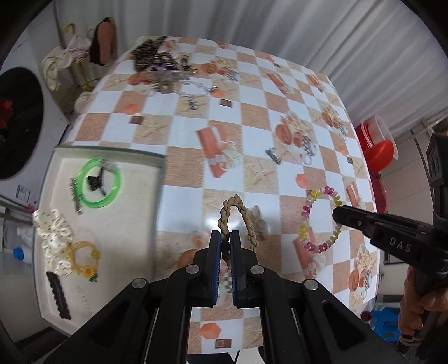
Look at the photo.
<question>distance from the tray near column 111, row 224 to pixel column 170, row 143?</question>
<answer>15.4 centimeters</answer>
<question>distance from pixel column 110, row 123 to the table near column 195, row 134?</question>
<answer>16.3 centimeters</answer>
<question>distance from pixel column 213, row 224 to pixel column 108, row 163?</question>
<answer>18.5 centimeters</answer>
<question>distance from pixel column 155, row 114 to pixel column 357, row 188?</question>
<answer>48.9 centimeters</answer>
